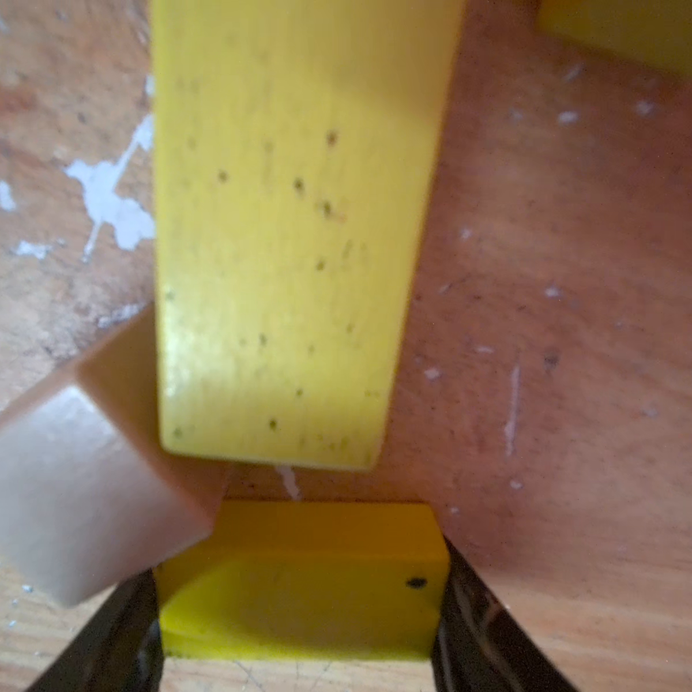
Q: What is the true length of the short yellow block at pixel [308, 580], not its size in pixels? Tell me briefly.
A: Somewhere around 60mm.
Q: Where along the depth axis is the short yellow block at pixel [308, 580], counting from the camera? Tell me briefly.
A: 80mm, roughly.
